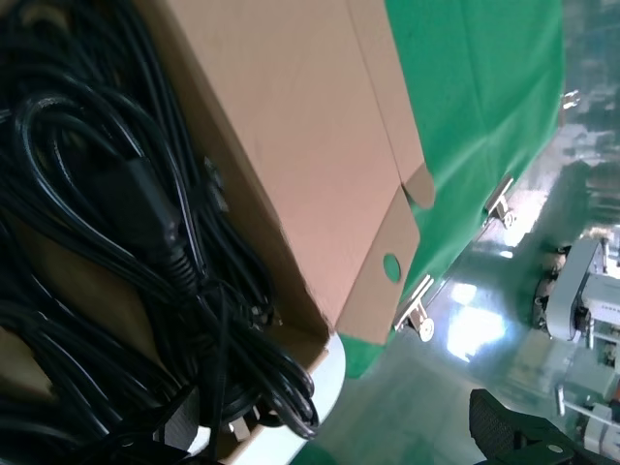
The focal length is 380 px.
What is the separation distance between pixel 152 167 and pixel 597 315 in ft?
11.516

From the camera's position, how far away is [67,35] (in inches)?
6.62

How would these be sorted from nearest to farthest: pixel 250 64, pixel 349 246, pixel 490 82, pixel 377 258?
1. pixel 250 64
2. pixel 349 246
3. pixel 377 258
4. pixel 490 82

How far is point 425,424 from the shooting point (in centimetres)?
236.4

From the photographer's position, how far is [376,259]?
29.5 centimetres

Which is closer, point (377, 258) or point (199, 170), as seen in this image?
point (199, 170)

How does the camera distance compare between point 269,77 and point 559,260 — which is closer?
point 269,77

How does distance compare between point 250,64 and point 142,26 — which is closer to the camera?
point 142,26

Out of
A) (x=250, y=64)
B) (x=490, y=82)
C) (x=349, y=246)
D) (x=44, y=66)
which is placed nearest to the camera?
(x=44, y=66)

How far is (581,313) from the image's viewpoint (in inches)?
111.64

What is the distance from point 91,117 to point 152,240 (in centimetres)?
5.8

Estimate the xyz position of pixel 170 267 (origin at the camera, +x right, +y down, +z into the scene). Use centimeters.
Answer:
(-6.3, 1.5, 16.9)

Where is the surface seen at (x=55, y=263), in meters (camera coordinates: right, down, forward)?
(-0.126, 0.014, 0.185)

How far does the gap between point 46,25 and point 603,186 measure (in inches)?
193.10

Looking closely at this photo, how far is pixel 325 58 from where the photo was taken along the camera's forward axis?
0.258 metres

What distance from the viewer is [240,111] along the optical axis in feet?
0.630

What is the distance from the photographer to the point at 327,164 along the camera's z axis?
0.830 feet

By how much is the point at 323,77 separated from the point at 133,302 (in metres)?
0.185

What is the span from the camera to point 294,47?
22.9cm

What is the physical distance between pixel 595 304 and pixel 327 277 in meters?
3.300

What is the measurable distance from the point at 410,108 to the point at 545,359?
4.149 m

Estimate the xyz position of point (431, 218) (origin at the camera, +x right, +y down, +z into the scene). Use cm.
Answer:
(12.9, -1.8, 41.0)

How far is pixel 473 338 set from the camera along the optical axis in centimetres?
257.0
